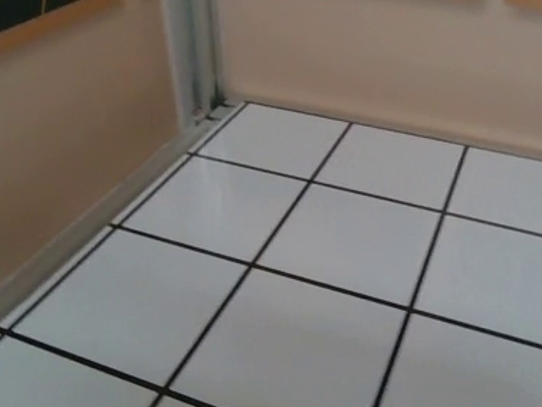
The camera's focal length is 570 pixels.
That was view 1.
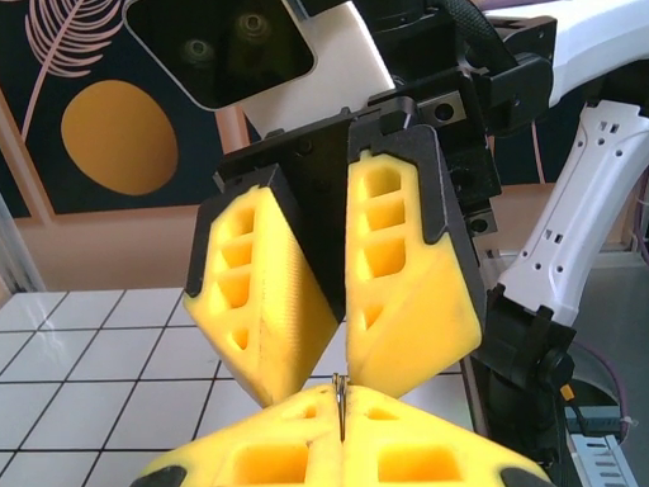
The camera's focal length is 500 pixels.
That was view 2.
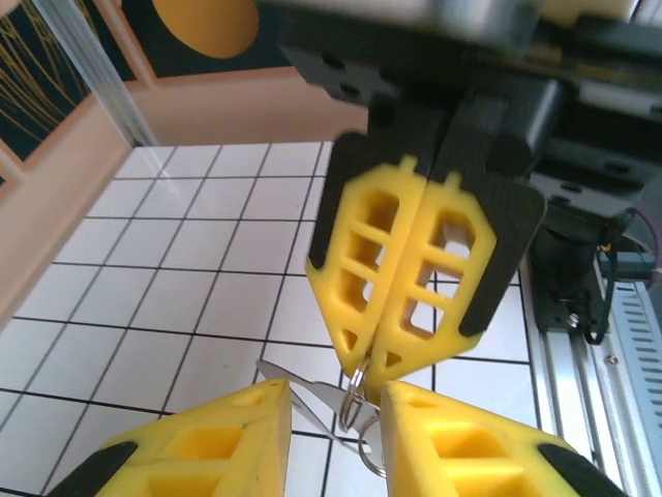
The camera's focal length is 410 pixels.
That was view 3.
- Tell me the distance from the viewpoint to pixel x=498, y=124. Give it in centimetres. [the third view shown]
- 9.0cm
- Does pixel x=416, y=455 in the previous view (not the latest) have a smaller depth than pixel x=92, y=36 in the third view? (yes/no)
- yes
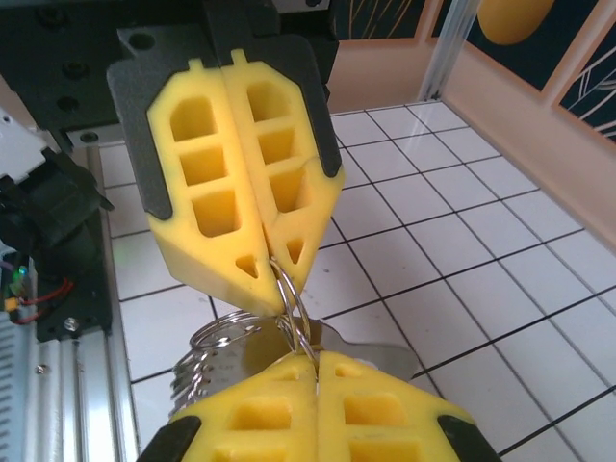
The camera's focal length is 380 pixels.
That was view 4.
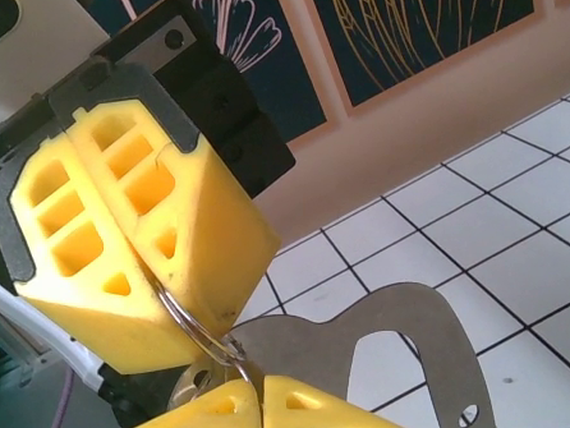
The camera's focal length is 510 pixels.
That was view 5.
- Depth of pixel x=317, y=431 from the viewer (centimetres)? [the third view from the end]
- 42.6cm
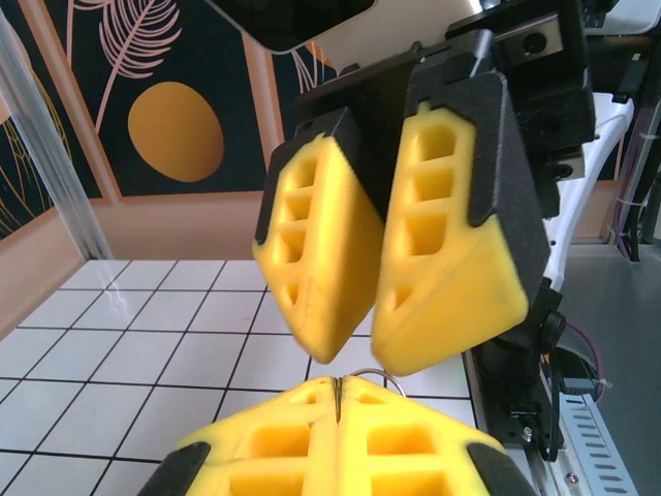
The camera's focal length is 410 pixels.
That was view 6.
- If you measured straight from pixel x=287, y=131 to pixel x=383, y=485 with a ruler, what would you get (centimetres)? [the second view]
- 12.8cm
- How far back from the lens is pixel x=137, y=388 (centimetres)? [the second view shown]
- 62.3cm
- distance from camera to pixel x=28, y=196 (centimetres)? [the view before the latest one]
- 11.2cm
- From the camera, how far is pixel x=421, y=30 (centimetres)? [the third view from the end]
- 78.9cm
